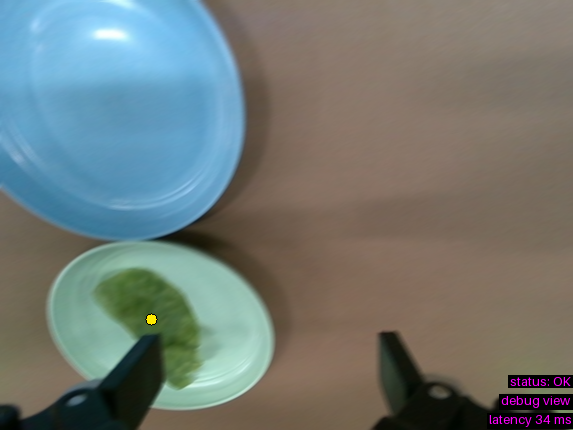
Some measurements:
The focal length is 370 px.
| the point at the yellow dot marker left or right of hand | left |
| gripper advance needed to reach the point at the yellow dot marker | 0.15 metres |
